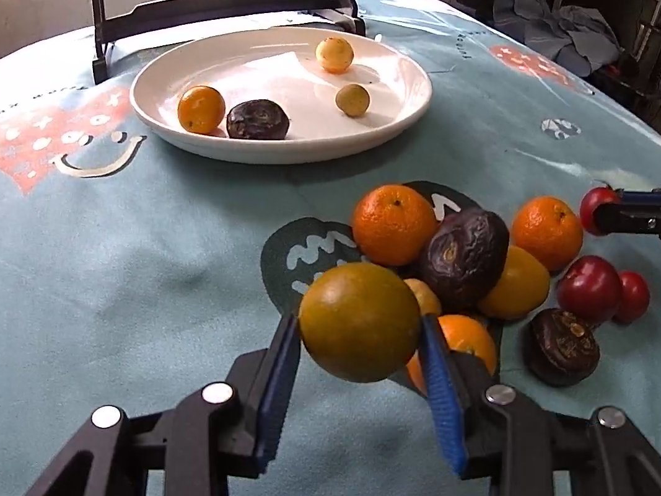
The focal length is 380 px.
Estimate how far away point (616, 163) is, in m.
0.315
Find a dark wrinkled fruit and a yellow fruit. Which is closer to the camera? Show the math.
Dark wrinkled fruit: at (256, 118), depth ~ 24.1 cm
Yellow fruit: at (358, 314), depth ~ 10.6 cm
Compare the depths: 10.6 < 24.1
Answer: yellow fruit
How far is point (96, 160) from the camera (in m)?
0.228
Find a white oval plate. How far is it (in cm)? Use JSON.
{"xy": [249, 64], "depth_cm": 35.7}
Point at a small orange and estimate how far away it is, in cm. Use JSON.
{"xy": [393, 221], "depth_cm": 18.9}
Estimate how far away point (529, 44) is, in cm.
99.1
